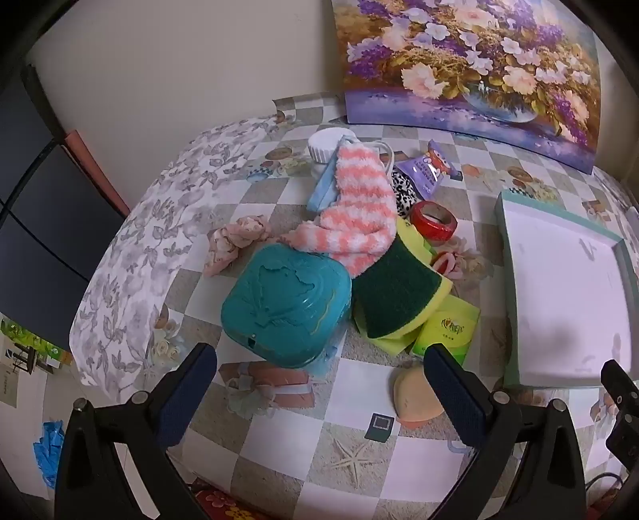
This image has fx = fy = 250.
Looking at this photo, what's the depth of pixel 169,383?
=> I'd say 7.0 cm.
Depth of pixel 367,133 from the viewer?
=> I'd estimate 39.1 cm.
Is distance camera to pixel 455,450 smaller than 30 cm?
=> Yes
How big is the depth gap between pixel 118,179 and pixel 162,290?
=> It's 62.1 cm deeper.
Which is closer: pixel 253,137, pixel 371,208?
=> The closer one is pixel 371,208.
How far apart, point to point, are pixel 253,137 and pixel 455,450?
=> I get 62.6 cm.
